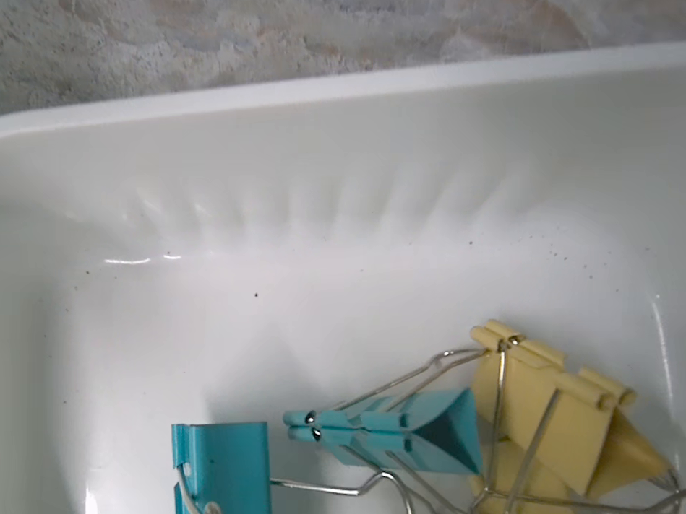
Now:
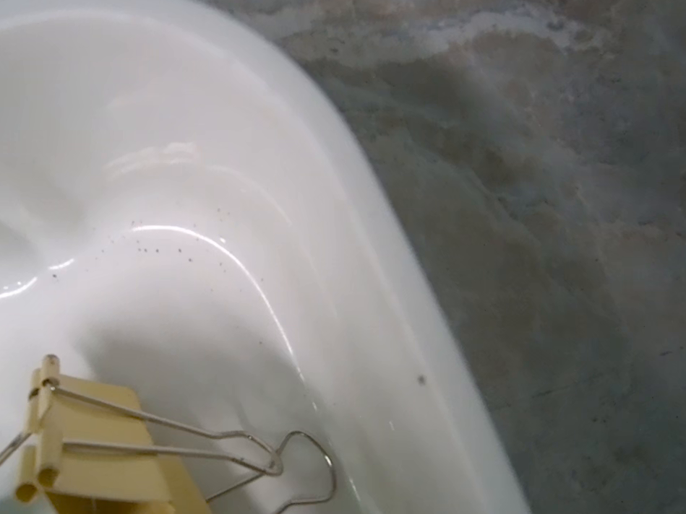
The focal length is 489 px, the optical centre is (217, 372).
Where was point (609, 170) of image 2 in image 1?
out of view
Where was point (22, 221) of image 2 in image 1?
[494, 192]
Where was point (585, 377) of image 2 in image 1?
out of view
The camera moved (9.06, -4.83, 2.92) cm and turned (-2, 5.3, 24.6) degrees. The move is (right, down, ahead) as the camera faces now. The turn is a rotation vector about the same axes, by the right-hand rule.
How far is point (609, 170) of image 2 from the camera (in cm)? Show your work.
Match in image 1: out of view, so can't triangulate
Estimated depth ≈ 12.7 cm
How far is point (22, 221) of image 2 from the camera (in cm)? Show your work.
Match in image 1: (494, 192)
Lens distortion: small, but non-square pixels can throw off triangulation
Estimated depth ≈ 12.4 cm
